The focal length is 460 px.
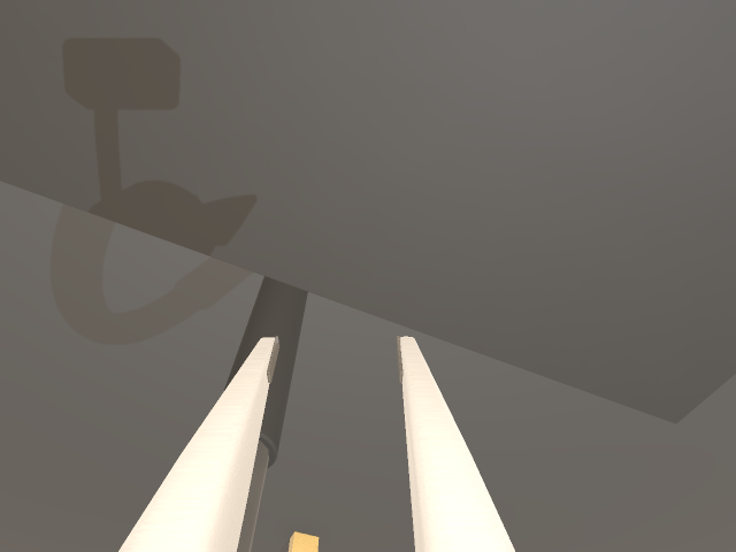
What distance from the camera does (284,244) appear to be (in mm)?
438

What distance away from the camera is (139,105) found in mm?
370

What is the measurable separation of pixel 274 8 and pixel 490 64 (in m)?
0.168

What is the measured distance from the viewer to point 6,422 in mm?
1642

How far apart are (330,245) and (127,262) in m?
1.075

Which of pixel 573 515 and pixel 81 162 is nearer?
pixel 81 162

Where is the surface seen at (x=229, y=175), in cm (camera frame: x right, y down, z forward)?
(-12.2, -8.8, 40.2)

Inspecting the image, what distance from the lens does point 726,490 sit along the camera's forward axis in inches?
74.20

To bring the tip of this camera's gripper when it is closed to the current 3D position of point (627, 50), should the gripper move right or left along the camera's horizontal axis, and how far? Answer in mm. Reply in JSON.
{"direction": "right", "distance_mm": 210}

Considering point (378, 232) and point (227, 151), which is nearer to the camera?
point (227, 151)

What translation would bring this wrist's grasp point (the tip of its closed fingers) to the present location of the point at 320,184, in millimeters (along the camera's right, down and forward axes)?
(-32, -104, 247)

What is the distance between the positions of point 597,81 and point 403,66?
0.509 ft

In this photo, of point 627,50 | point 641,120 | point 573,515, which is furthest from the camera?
point 573,515

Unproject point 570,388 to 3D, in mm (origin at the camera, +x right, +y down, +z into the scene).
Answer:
(696, 385, 1570)

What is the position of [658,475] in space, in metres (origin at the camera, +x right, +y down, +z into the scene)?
(1.161, 0.797, 1.829)

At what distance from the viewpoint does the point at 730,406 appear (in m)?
1.623

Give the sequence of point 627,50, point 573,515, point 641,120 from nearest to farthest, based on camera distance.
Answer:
point 627,50, point 641,120, point 573,515

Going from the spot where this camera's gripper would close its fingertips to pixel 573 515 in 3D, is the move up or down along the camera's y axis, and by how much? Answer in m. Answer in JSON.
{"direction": "down", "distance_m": 1.011}

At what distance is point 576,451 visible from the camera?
5.732ft

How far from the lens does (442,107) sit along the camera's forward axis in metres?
0.373

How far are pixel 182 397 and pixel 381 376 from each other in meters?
0.692

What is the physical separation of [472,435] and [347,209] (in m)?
1.487

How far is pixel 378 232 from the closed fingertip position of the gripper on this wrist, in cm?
28.1

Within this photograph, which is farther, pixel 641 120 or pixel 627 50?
pixel 641 120

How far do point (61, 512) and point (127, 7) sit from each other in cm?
229.1

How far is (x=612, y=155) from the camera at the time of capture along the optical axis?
39.5 centimetres

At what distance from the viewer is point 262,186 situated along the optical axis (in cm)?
40.7
